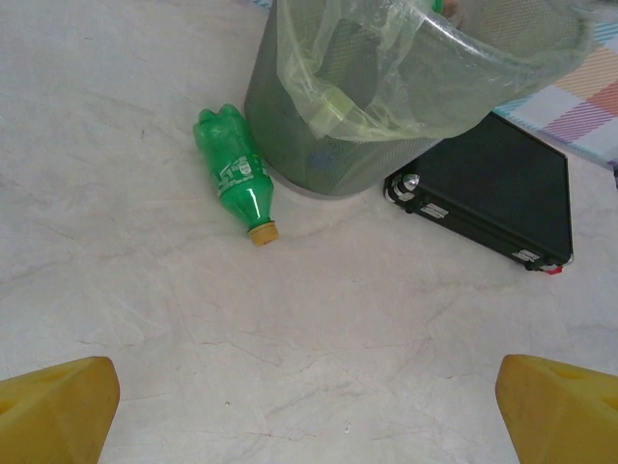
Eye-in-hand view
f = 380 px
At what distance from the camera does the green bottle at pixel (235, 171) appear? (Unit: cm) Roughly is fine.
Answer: The depth is 40 centimetres.
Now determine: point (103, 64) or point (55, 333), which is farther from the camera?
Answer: Point (103, 64), by depth.
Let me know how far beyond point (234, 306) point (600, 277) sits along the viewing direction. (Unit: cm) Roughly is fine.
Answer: 26 centimetres, approximately.
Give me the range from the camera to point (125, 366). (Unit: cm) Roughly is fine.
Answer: Estimated at 35 centimetres.
